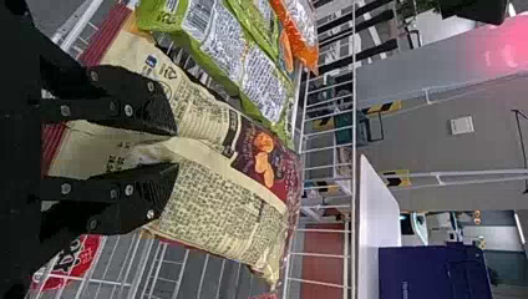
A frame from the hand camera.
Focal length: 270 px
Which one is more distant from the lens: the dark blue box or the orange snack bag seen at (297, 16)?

the dark blue box

